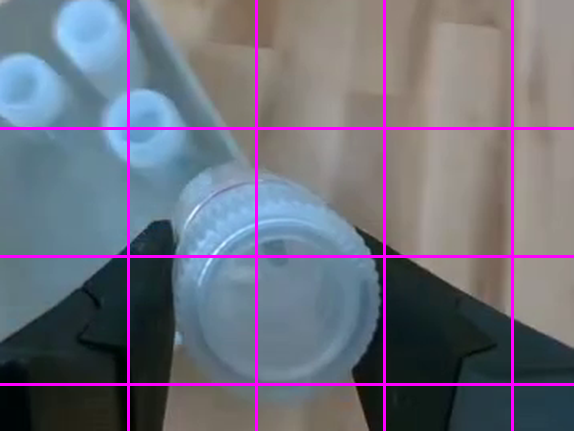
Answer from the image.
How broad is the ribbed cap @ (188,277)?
33 mm
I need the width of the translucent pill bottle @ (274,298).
33 mm
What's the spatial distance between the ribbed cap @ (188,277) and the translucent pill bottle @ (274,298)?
15 mm
